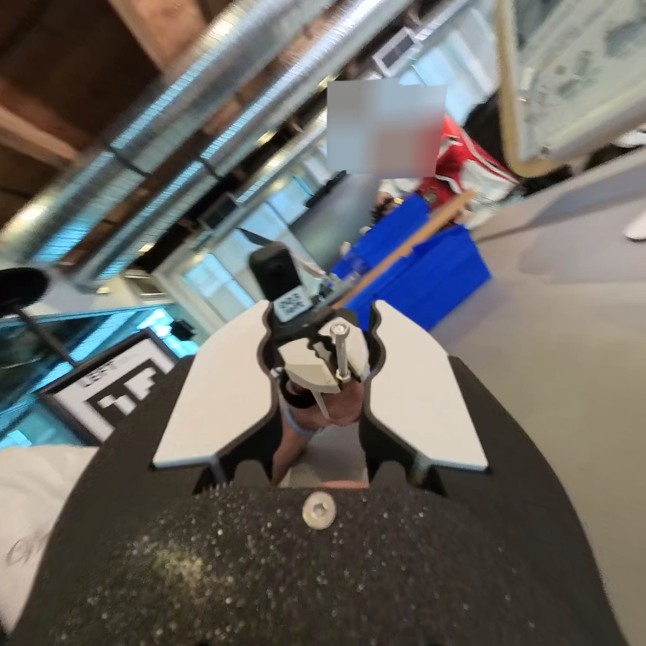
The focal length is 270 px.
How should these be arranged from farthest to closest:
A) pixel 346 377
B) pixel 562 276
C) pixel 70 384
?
1. pixel 70 384
2. pixel 562 276
3. pixel 346 377

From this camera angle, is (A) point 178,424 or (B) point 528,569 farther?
(A) point 178,424

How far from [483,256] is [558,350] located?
1.264 ft

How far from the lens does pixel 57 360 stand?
3558mm

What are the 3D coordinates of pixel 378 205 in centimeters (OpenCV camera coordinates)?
(28.6, -60.7, 140.2)

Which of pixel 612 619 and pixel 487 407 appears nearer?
pixel 612 619

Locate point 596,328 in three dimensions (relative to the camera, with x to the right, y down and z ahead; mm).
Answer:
(231, 4, 229)

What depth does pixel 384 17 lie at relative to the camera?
3103 mm

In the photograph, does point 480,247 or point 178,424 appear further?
point 480,247

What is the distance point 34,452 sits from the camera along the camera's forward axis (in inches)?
14.58

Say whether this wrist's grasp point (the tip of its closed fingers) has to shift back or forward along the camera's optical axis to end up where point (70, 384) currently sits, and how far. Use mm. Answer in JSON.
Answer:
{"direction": "forward", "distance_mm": 421}

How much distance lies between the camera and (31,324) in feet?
4.517

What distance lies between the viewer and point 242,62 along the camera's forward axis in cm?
238.6

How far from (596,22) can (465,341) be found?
0.988 ft

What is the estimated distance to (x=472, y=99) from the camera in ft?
15.928

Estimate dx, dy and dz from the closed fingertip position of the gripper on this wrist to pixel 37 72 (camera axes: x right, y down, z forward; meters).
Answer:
(-2.108, -1.843, 1.858)

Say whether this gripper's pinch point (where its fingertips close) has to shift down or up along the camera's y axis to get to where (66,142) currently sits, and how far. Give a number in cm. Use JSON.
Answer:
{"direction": "up", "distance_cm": 167.4}

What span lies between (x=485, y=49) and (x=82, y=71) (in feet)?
19.569

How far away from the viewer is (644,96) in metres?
0.187

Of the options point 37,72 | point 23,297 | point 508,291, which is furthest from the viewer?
point 37,72

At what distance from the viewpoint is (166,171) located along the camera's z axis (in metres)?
3.241

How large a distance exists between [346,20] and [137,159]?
263.7 cm

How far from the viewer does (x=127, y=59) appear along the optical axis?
2.310m

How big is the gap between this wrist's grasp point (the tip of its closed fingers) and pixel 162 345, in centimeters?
68.3

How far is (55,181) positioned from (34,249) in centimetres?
66.4

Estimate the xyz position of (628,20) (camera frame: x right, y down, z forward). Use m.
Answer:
(0.225, -0.223, 0.200)

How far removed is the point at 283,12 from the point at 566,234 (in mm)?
3240
